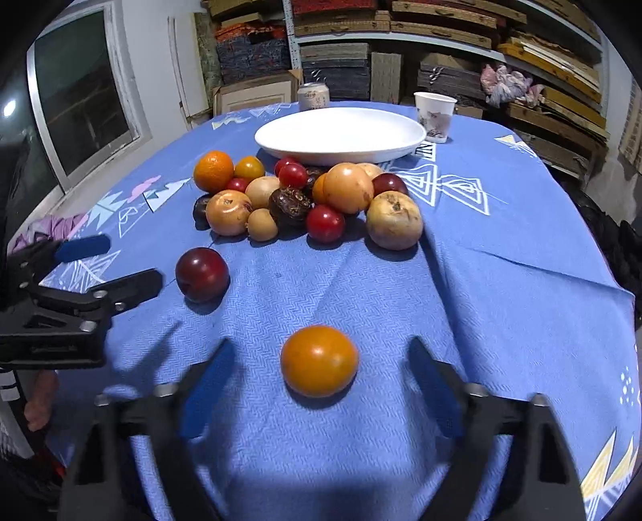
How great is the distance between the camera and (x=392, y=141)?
12.63 inches

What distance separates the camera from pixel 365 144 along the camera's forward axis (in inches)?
12.87

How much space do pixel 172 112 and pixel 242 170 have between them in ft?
4.844

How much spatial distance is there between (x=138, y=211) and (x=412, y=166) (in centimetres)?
40.5

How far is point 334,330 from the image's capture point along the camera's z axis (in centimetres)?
12.8

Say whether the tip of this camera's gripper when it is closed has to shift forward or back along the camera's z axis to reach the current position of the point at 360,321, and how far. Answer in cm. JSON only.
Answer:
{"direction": "forward", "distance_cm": 2.4}

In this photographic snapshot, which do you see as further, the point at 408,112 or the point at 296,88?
the point at 296,88

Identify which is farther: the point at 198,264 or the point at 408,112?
the point at 408,112

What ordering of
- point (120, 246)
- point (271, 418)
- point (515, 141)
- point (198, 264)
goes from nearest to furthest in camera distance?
point (271, 418) → point (198, 264) → point (120, 246) → point (515, 141)

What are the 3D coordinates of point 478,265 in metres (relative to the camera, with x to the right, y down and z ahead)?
(0.123, -0.006, 0.169)

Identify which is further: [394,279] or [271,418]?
[394,279]

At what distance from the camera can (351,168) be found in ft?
0.634

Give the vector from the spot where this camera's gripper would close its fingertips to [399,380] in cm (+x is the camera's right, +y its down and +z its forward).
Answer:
(4.3, 2.6, 0.0)

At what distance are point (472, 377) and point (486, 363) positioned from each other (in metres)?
0.012

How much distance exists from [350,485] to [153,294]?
165 mm

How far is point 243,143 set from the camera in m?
0.407

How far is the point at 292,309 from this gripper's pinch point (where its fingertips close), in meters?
0.042

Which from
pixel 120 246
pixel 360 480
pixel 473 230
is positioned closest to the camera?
pixel 360 480

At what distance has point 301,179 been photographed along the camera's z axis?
220 mm

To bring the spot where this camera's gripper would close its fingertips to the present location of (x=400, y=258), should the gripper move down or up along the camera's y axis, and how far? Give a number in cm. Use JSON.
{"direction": "up", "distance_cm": 4.8}

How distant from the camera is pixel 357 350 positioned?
0.466 ft

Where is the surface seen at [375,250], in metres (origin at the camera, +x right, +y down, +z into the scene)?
(0.042, -0.018, 0.193)

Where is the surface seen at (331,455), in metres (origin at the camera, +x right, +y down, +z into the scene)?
(0.004, 0.098, 0.107)

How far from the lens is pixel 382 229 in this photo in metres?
0.177

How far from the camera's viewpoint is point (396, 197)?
0.596ft

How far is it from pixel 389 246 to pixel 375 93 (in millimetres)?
1364

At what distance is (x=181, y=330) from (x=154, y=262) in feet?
0.323
